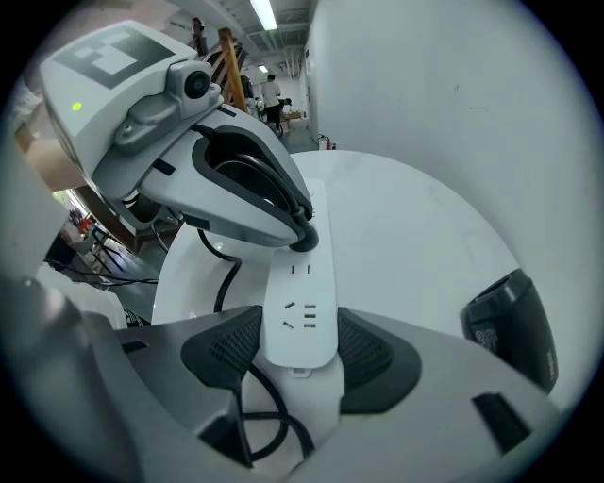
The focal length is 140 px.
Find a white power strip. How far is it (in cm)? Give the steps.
Location: (303, 292)
Opposite edges: (269, 274), (334, 274)
Size in the image = 334 − 269 = 65 px
True size ≈ 4.8 cm
Depth = focal length × true size ÷ size in the image = 140 × 4.8 ÷ 65 = 10.3 cm
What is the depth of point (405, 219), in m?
0.18
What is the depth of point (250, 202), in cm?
7.4
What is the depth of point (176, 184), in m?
0.05
